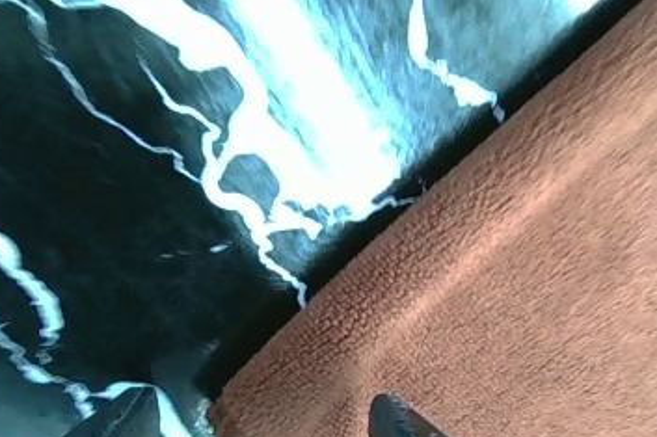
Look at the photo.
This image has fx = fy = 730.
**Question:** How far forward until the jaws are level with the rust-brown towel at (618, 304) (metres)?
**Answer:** 0.035 m from the fingertips.

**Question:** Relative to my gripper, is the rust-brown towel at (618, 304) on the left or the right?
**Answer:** I'm going with right.

